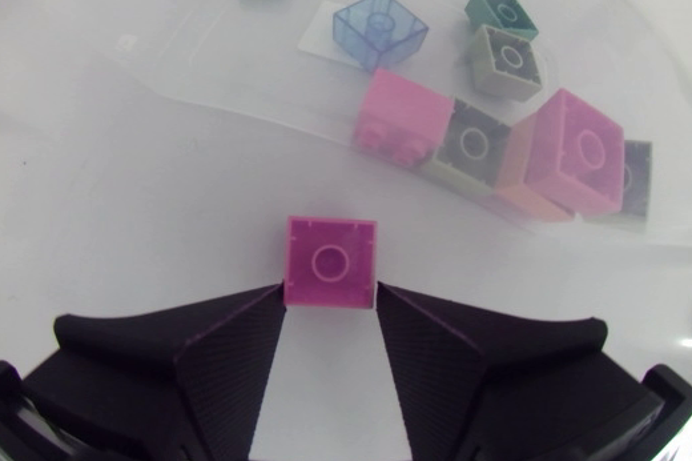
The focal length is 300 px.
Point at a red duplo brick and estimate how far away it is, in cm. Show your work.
Position in the image: (330, 261)
Edge pixels: (287, 260), (374, 265)
Apparent size = sqrt((374 - 287)^2 + (265 - 260)^2) = 87 px
True size ≈ 3.8 cm
Distance from the camera = focal length * true size / apparent size = 300 * 3.8 / 87 = 13.1 cm
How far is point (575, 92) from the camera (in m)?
0.147
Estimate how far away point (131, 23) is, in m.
0.135
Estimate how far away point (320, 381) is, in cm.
11.8
